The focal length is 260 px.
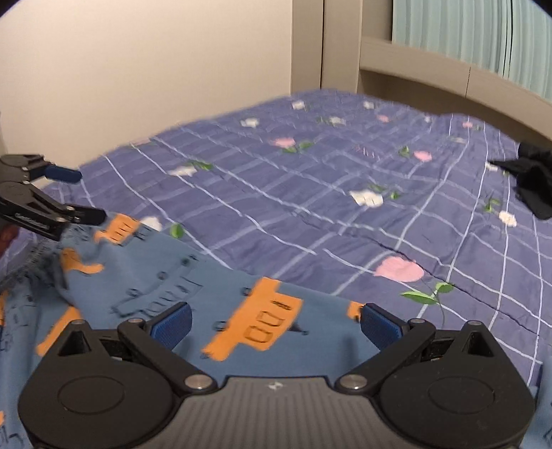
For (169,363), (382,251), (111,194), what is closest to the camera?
(169,363)

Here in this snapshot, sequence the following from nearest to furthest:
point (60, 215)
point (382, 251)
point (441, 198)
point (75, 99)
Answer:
point (60, 215) < point (382, 251) < point (441, 198) < point (75, 99)

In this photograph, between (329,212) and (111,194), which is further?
(111,194)

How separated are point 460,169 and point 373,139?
8.15 inches

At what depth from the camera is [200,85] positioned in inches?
52.85

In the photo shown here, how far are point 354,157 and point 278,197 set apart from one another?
0.197 meters

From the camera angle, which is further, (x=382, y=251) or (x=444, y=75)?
(x=444, y=75)

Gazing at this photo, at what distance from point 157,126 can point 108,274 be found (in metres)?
1.309

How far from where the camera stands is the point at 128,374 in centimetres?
5.0

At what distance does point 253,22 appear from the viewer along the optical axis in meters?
1.337

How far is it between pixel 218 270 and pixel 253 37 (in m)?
1.720

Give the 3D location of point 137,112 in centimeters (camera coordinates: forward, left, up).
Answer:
(115.5, 72.2, 59.4)

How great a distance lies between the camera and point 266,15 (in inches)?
53.69

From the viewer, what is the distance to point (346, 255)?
0.810 feet

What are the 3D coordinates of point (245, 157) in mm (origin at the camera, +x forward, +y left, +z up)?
(447, 53, 117)

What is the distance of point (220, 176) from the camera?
15.26 inches

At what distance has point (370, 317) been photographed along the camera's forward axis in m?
0.109

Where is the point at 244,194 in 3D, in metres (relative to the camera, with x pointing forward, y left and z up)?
(0.349, 0.042, 0.041)

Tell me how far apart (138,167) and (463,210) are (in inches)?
21.27

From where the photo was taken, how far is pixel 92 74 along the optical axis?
869 millimetres

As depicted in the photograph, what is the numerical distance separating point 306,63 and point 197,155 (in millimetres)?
1627

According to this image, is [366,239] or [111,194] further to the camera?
[111,194]

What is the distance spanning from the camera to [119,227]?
28.4cm
